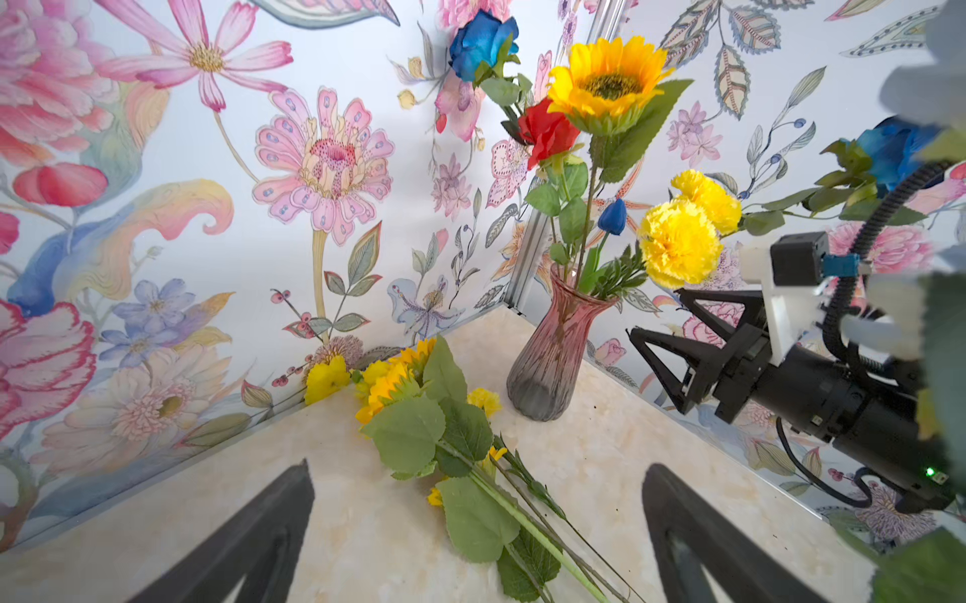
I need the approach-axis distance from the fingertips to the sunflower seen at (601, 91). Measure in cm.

23.4 centimetres

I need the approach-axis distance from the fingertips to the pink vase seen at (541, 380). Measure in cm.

33.0 centimetres

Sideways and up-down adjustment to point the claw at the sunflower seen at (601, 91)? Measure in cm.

9.4 centimetres right, 10.1 centimetres up

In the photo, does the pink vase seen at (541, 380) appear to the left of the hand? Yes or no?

no

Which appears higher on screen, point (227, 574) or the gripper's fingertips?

the gripper's fingertips

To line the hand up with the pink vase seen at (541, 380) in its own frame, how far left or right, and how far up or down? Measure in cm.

9.3 centimetres right, 24.4 centimetres down

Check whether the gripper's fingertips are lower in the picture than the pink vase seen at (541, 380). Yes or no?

yes

